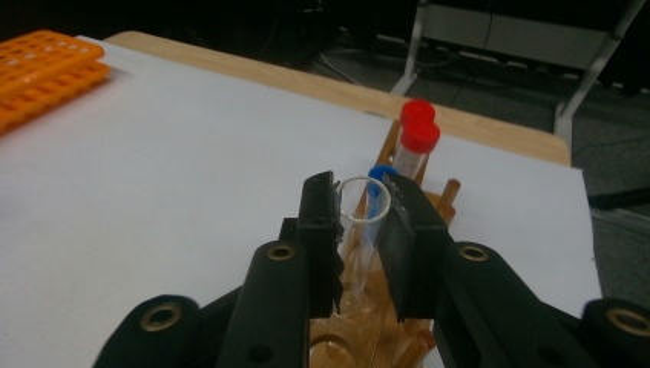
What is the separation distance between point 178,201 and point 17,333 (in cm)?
14.4

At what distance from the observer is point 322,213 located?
0.082 metres

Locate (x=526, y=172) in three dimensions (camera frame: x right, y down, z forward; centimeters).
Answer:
(21.9, -1.2, 36.0)

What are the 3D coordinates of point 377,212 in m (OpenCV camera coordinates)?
(0.015, 0.008, 0.094)

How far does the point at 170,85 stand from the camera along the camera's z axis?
0.475m

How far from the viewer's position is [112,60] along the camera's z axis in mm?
525

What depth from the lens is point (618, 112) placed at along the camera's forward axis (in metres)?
1.622

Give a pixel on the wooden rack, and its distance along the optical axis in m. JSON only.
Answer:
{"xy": [361, 338], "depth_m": 0.151}

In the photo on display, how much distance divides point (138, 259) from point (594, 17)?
1.906 meters

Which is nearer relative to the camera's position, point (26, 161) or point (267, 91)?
point (26, 161)

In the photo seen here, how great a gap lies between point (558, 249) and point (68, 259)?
417 mm

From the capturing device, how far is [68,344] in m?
0.226

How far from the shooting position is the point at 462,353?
0.064m

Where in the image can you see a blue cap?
(379, 175)

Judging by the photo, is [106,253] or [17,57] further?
[17,57]

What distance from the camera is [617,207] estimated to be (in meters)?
1.103

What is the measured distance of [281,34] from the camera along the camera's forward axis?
1.591m

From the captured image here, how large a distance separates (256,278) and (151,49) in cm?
66.6

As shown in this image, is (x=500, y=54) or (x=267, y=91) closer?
(x=267, y=91)
